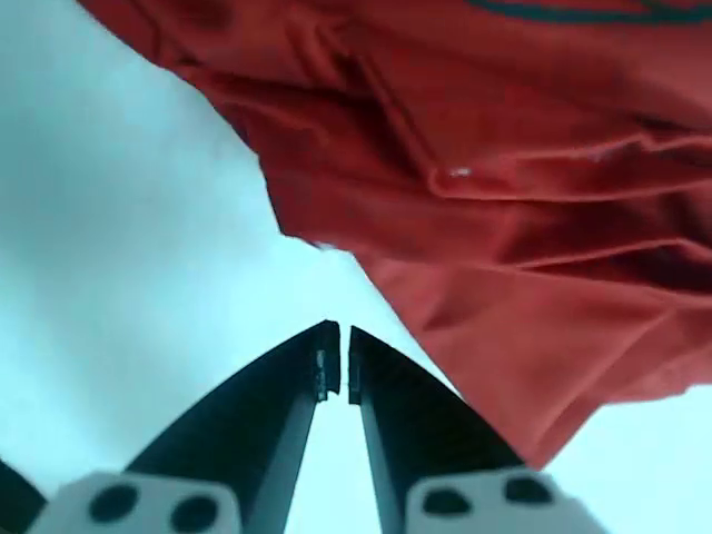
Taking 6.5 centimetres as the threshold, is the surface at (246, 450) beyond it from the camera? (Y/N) Y
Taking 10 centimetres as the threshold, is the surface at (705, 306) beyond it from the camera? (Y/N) Y
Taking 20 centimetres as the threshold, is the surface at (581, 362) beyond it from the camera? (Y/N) N
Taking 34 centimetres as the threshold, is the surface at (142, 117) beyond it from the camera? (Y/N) N
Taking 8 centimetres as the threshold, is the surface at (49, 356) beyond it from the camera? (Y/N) Y
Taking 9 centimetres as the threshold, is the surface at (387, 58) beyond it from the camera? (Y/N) Y
